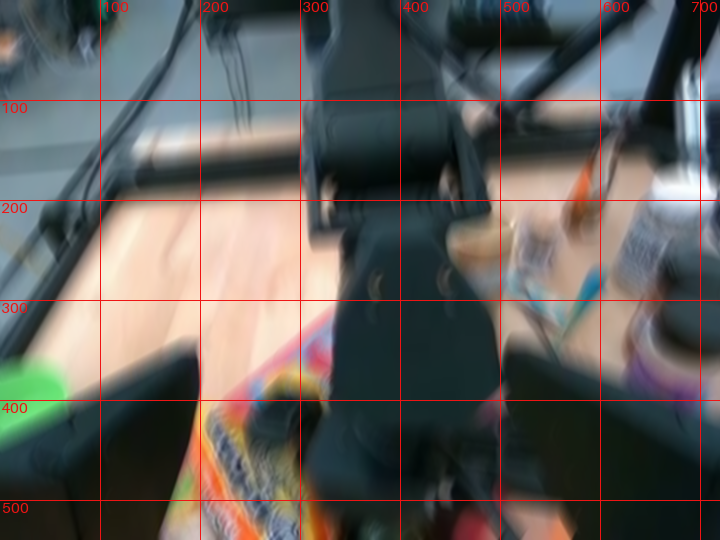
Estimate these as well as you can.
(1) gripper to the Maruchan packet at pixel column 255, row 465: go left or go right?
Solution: Confirmed: left.
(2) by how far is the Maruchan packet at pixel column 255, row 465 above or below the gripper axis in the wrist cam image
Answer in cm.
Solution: Move 16.0 centimetres down.
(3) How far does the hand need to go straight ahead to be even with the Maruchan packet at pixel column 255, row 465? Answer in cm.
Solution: That'd be 14.7 centimetres.
